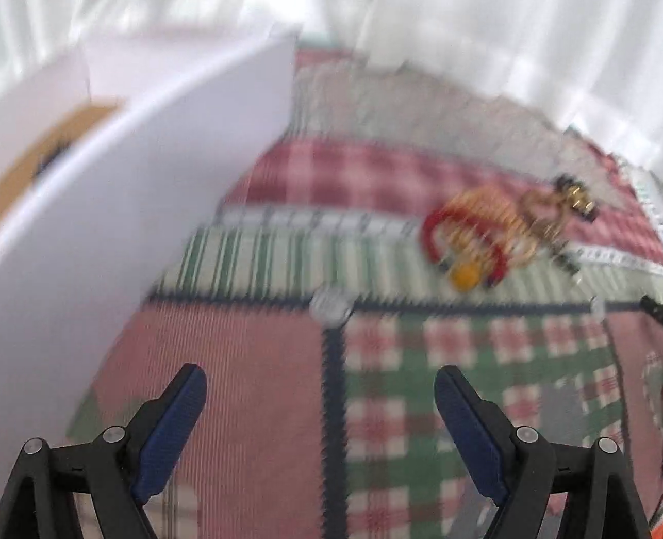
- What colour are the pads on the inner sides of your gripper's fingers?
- The pads are dark blue.
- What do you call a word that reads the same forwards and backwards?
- A palindrome
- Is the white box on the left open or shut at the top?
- The white box is open at the top.
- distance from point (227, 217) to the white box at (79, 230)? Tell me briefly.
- 4.4 inches
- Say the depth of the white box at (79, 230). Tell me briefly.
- Roughly 3.9 inches from the viewpoint.
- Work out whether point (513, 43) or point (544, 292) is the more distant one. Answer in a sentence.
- The farther one is point (513, 43).
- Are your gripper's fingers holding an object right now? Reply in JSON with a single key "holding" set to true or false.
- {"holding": false}
